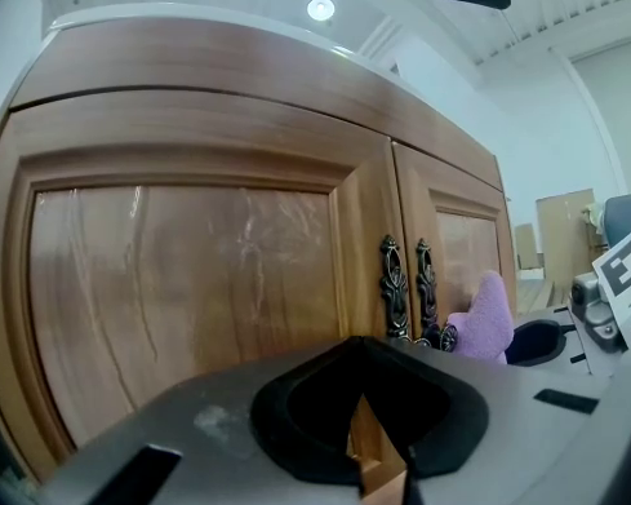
In camera coordinates, pixel (x=363, y=286) has a depth of 11.0 centimeters.
Pixel (x=521, y=153) appears at a camera distance of 115.3 centimeters.
The camera sees pixel (x=283, y=329) at a depth of 11.2 centimeters.
Out of pixel (x=198, y=275) and pixel (x=505, y=119), closest to the camera is pixel (x=198, y=275).
Pixel (x=199, y=200) has a depth from the camera of 10.6 centimeters.
